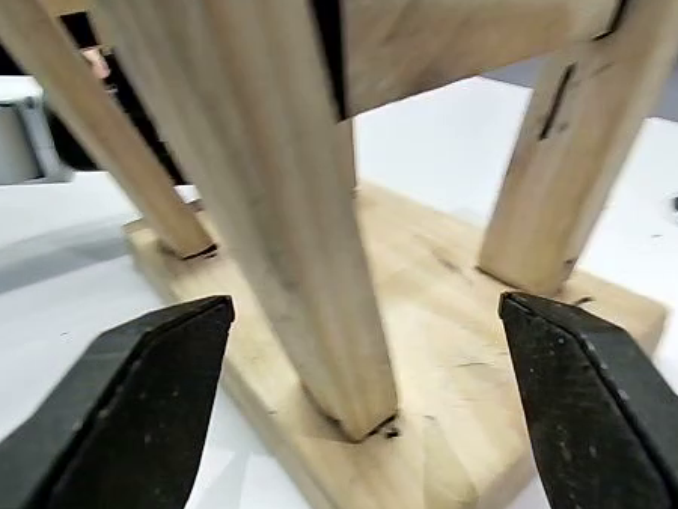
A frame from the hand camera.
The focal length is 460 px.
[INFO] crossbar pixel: (473,3)
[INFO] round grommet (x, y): Not in this picture
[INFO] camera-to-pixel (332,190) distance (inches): 3.4
